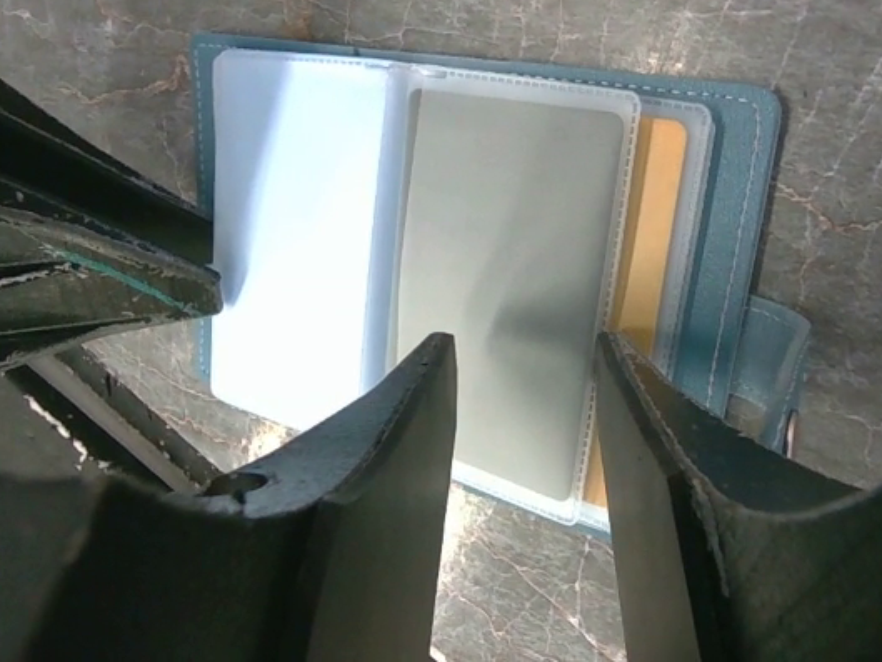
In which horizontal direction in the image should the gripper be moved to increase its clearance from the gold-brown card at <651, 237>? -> Left
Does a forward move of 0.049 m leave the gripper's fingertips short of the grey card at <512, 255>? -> No
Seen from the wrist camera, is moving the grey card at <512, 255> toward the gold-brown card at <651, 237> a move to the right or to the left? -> Right
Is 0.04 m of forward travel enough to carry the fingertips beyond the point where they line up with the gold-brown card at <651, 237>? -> Yes
